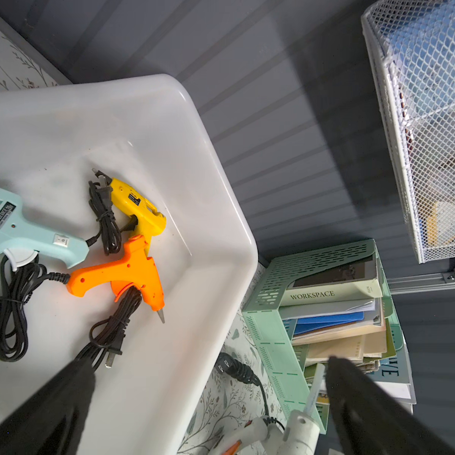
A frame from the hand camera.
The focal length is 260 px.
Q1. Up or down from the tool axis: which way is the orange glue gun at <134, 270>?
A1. Down.

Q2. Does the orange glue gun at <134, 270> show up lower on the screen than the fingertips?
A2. No.

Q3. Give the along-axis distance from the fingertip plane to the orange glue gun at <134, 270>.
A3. 213 millimeters.

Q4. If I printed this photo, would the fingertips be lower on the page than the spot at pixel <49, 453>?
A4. No.

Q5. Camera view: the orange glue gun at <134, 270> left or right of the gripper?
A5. Left.

